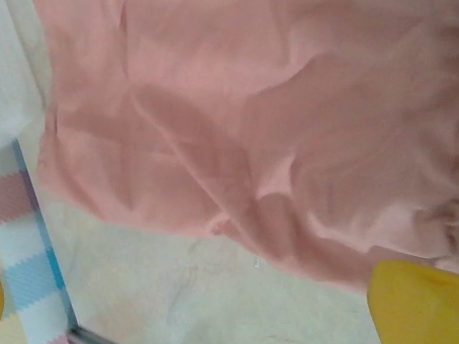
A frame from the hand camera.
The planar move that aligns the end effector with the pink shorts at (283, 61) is 62 millimeters right and 5 millimeters up.
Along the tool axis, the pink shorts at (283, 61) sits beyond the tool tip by 169 millimeters.
